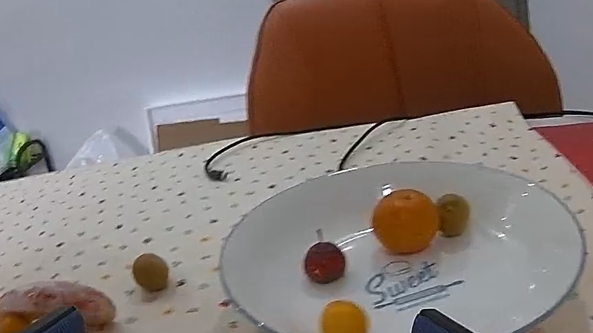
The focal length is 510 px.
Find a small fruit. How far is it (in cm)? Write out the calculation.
Pixel: (404, 220)
Opposite edges: (372, 221), (439, 221)
Apparent span = 439 − 372 = 67 px
Real span ≈ 4.2 cm
Depth = focal length × real span ÷ apparent span = 510 × 4.2 ÷ 67 = 32.0 cm
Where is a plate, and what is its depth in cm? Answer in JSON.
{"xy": [499, 279], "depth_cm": 26.7}
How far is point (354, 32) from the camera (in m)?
0.718
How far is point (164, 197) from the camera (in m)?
0.492
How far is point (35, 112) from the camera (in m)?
1.945
